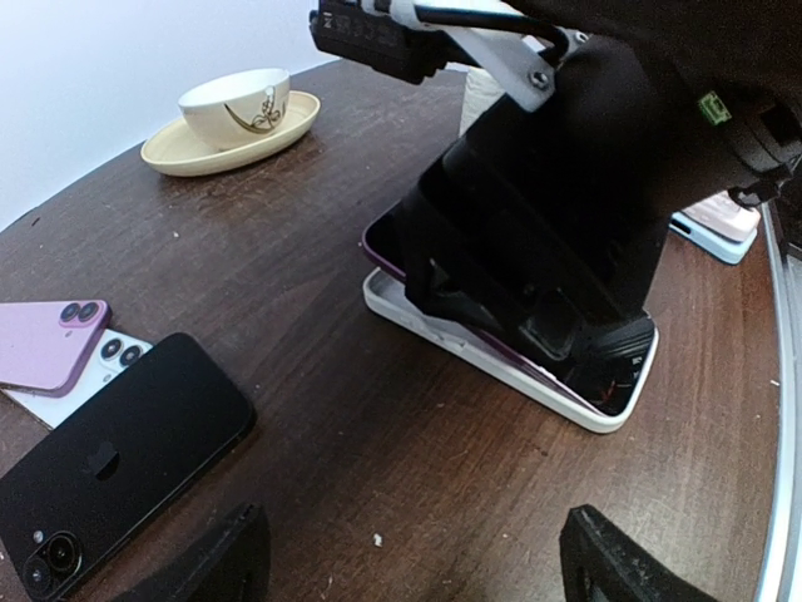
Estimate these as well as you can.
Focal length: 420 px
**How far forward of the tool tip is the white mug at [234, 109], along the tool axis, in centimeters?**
Approx. 31cm.

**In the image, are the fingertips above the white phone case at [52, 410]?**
No.

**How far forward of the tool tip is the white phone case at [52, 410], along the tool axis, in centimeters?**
Approx. 7cm.

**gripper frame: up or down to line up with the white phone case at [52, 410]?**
Down.

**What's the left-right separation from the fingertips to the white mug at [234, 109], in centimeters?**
16cm to the left.

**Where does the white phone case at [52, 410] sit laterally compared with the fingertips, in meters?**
0.20m to the left.

